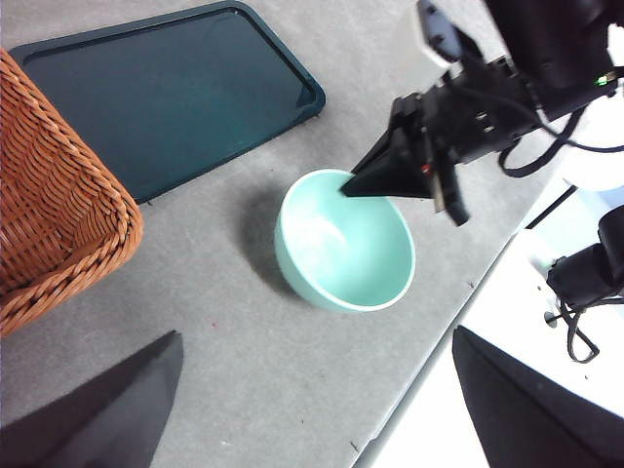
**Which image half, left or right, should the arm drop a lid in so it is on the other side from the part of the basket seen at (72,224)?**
right

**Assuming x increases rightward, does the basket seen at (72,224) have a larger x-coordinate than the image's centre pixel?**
no

